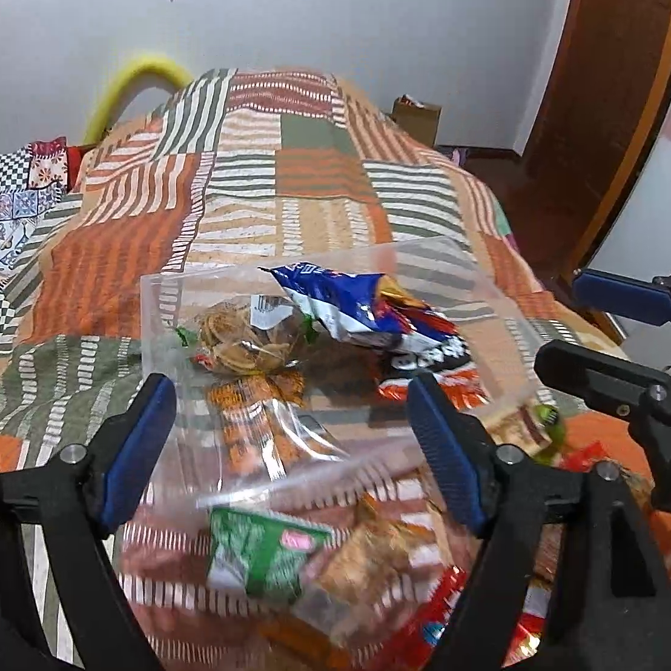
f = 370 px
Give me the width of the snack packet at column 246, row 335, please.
The span of the snack packet at column 246, row 335 from edge to edge is 5.4 centimetres.
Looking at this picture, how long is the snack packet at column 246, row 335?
The true length of the snack packet at column 246, row 335, not its pixel size, is 8.9 centimetres.
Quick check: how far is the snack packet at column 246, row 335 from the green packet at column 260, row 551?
In the real scene, the snack packet at column 246, row 335 and the green packet at column 260, row 551 are separated by 13.8 centimetres, point to point.
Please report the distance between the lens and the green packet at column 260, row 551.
The green packet at column 260, row 551 is at a depth of 14.0 centimetres.
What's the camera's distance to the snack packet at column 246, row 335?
Looking through the camera, the snack packet at column 246, row 335 is about 24.4 centimetres away.
